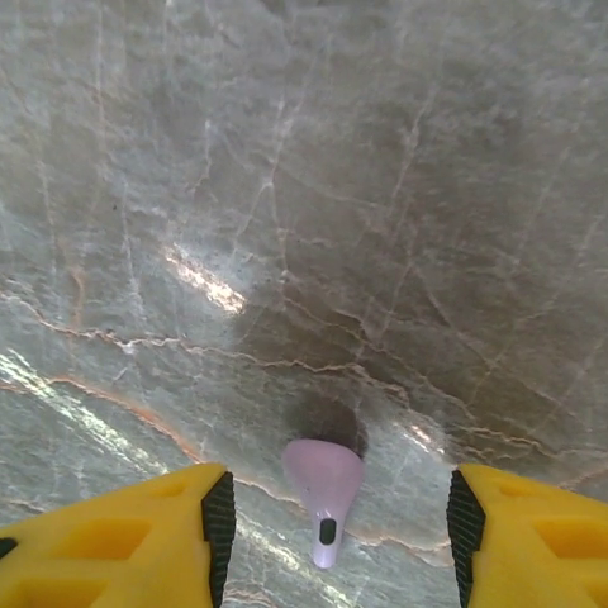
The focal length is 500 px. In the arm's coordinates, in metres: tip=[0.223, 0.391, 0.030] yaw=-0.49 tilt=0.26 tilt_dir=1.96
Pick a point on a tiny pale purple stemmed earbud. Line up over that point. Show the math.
Tiny pale purple stemmed earbud: at (324, 471)
Going straight down, the gripper lands at: (341, 486)
Error right in the picture ≈ -0.003 m
Error up in the picture ≈ 0.003 m
Picture right, in the arm's axes = (cos(yaw), sin(yaw)) = (cos(-0.49), sin(-0.49)) = (0.882, -0.471)
Picture up, in the arm's axes = (-sin(yaw), cos(yaw)) = (0.471, 0.882)
Move = error right × picture right + error up × picture up = -0.003 × (0.882, -0.471) + 0.003 × (0.471, 0.882) = (-0.001, 0.004) m
Goal = tip + move = (0.223, 0.391) + (-0.001, 0.004) = (0.222, 0.395) m
Distance to move = √((-0.001)² + 0.004²) = 0.004 m
Lined up before moving (within 0.02 m)? 0.004 < 0.02, so yes
